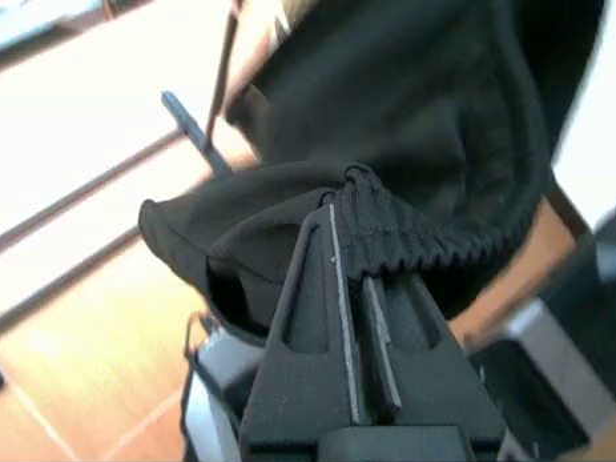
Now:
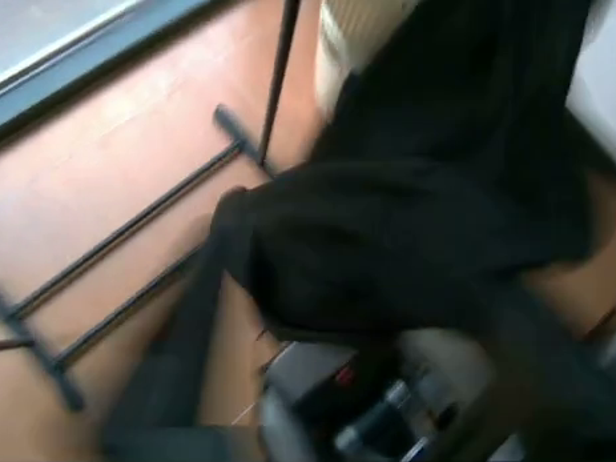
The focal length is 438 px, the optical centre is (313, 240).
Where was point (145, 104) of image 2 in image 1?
[89, 77]
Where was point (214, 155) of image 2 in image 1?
[160, 136]
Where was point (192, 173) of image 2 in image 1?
[135, 153]
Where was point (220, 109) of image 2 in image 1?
[166, 96]
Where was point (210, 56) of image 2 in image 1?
[163, 35]
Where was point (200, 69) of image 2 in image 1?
[151, 48]
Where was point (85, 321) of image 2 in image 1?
[7, 298]
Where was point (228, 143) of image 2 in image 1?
[174, 126]
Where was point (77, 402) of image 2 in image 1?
out of view
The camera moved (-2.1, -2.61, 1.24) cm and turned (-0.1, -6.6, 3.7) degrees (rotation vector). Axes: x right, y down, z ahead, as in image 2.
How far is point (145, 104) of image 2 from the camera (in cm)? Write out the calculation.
In image 1: (89, 77)
Lens distortion: small
With the camera's turn undone = (89, 77) rotated by (0.1, 6.6, -3.7) degrees = (140, 97)
Shift in y = 97 − 104 = -7 px, too small to triangulate
Estimated depth ≈ 128.7 cm
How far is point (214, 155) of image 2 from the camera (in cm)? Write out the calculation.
In image 1: (160, 136)
Lens distortion: small
With the camera's turn undone = (160, 136) rotated by (0.1, 6.6, -3.7) degrees = (208, 147)
Shift in y = 147 − 155 = -8 px, too small to triangulate
Estimated depth ≈ 128.3 cm
